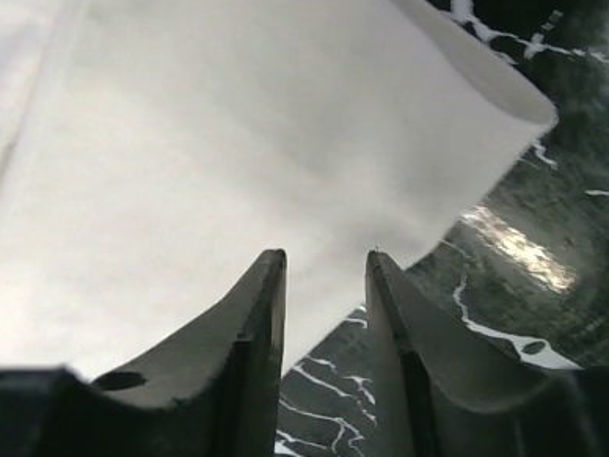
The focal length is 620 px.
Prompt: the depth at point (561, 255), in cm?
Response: 16.1 cm

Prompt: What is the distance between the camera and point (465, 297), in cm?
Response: 17.8 cm

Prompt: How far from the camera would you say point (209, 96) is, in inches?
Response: 6.4 in

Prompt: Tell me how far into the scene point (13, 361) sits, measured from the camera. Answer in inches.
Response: 10.3 in

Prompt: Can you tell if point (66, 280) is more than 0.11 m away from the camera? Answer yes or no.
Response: yes

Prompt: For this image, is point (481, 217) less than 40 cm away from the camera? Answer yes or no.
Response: yes

